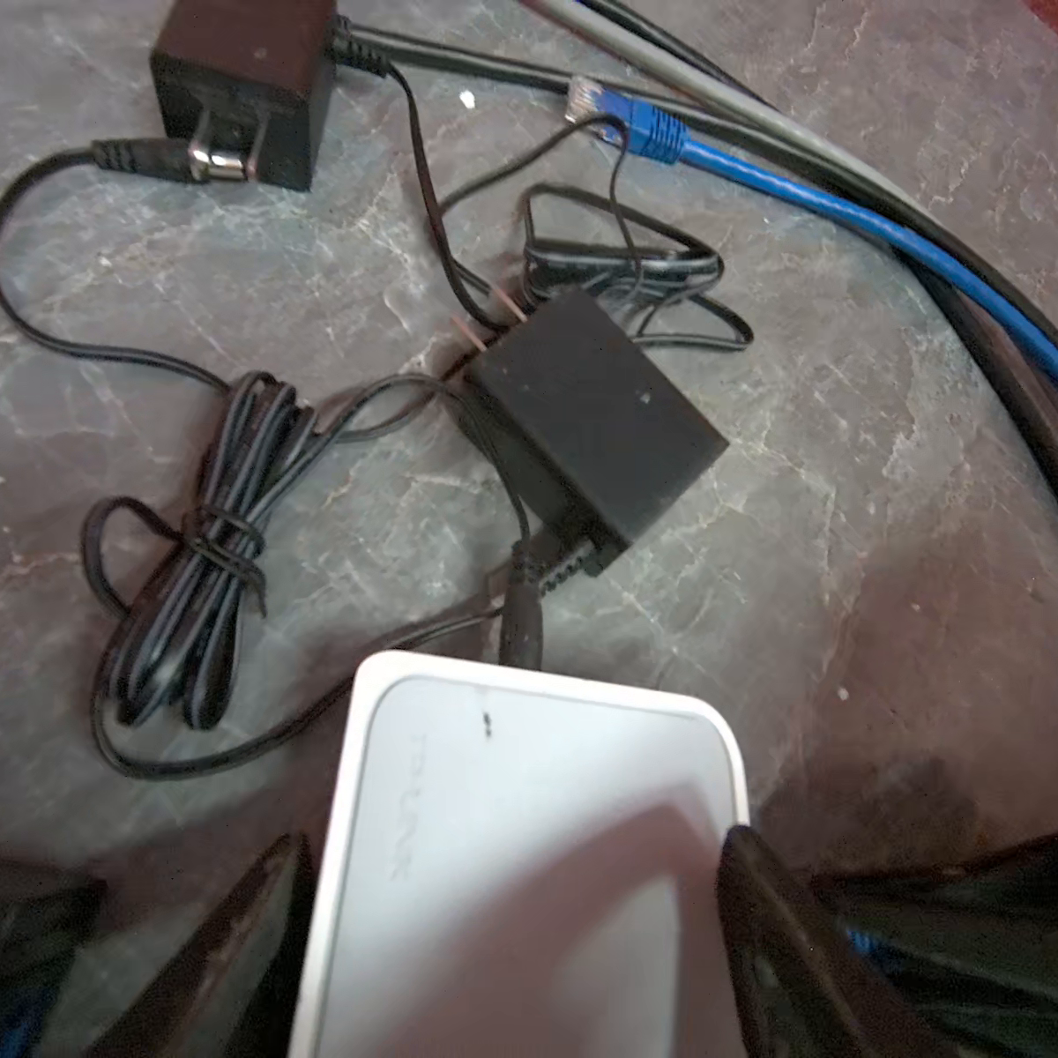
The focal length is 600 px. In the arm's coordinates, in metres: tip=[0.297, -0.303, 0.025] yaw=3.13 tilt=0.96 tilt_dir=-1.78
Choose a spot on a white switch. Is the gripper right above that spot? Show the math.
White switch: pixel (547, 761)
Going straight down, the gripper lands at: (510, 869)
Error right in the image ≈ 0.004 m
Error up in the image ≈ 0.014 m
Image right, in the arm's axes = (cos(yaw), sin(yaw)) = (cos(3.13), sin(3.13)) = (-1.000, 0.012)
Image up, in the arm's axes = (-sin(yaw), cos(yaw)) = (-0.012, -1.000)
Move = error right × image right + error up × image up = 0.004 × (-1.000, 0.012) + 0.014 × (-0.012, -1.000) = (-0.004, -0.014) m
Goal = tip + move = (0.297, -0.303) + (-0.004, -0.014) = (0.293, -0.317) m
Distance to move = √((-0.004)² + (-0.014)²) = 0.015 m
Lined up (within 0.02 m)? 0.015 < 0.02, so yes
